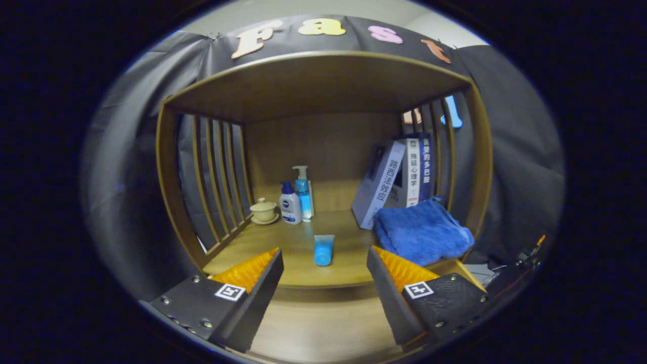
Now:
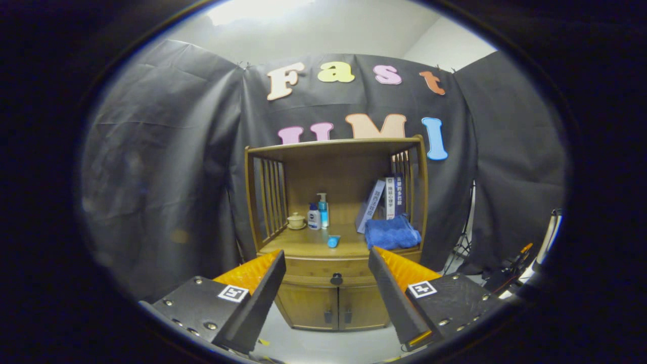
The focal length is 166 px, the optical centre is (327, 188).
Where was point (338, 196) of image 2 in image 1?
[325, 171]
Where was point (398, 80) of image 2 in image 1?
[399, 40]
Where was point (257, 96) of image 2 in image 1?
[221, 58]
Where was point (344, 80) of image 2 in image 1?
[333, 33]
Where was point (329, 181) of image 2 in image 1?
[311, 148]
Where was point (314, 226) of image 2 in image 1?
[290, 218]
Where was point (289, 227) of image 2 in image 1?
[254, 221]
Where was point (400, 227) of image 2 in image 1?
[437, 222]
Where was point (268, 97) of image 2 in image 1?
[232, 55]
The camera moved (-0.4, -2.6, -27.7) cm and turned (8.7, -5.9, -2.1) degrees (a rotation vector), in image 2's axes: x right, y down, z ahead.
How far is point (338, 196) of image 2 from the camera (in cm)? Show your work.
Same point in image 1: (325, 171)
Lens distortion: small
Corrected for the turn = (325, 171) rotated by (-8.7, 5.9, 2.1) degrees = (342, 197)
Shift in x = 342 - 338 = 4 px, too small to triangulate
Depth by eye: about 80.7 cm
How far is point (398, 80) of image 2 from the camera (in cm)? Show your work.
Same point in image 1: (399, 40)
Lens distortion: too large to triangulate
Depth by eye: about 82.0 cm
